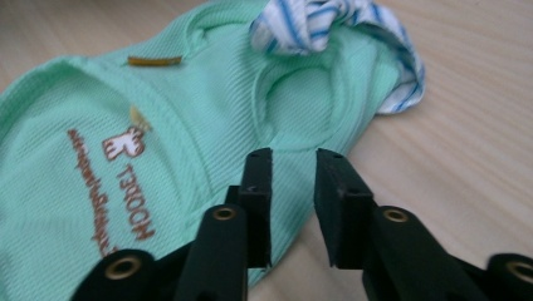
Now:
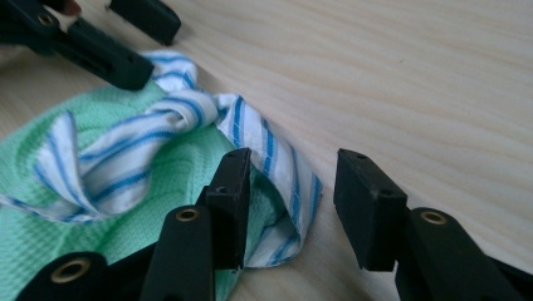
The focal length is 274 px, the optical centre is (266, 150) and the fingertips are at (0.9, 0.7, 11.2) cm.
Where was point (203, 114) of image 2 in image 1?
[349, 6]
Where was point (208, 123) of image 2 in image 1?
[350, 14]
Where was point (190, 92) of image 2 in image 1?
out of view
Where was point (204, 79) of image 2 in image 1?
out of view
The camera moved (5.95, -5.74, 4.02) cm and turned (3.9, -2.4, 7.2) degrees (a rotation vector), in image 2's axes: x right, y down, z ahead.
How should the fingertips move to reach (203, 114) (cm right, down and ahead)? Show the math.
Match in image 1: (349, 6)
Lens distortion: small
Corrected for the turn = (349, 6) rotated by (-3.9, 2.4, -7.2) degrees = (341, 18)
Shift in x = 341 - 203 = 138 px
Pixels from centre = 341 - 266 = 75 px
Depth = (focal length * move right - pixels from centre * move ahead) / shift = (274 * 5.95 - 75 * 4.02) / 138 = (1630.3 - 301.5) / 138 = 1328.8 / 138 = 9.6 cm
Right of the camera = (x - centre x) * depth / focal length = (203 - 266) * 9.6 / 274 = -2.2 cm
Down from the camera = (y - centre y) * depth / focal length = (114 - 150) * 9.6 / 274 = -1.3 cm
From the fingertips = (right, down, depth) - fingertips = (-2.2, -1.3, 9.6) - (0.9, 0.7, 11.2) = (-3.1, -2.0, -1.6) cm
Between the fingers? no
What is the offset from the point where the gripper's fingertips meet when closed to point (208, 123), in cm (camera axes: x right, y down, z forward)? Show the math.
Match in image 1: (350, 14)
Lens distortion: small
Corrected for the turn = (350, 14) rotated by (-3.9, 2.4, -7.2) degrees = (343, 25)
Shift in x = 343 - 208 = 135 px
Pixels from centre = 343 - 266 = 77 px
Depth = (focal length * move right - pixels from centre * move ahead) / shift = (274 * 5.95 - 77 * 4.02) / 135 = (1630.3 - 309.54) / 135 = 1320.76 / 135 = 9.8 cm
Right of the camera = (x - centre x) * depth / focal length = (208 - 266) * 9.8 / 274 = -2.1 cm
Down from the camera = (y - centre y) * depth / focal length = (123 - 150) * 9.8 / 274 = -1.0 cm
From the fingertips = (right, down, depth) - fingertips = (-2.1, -1.0, 9.8) - (0.9, 0.7, 11.2) = (-3.0, -1.7, -1.4) cm
Between the fingers? no
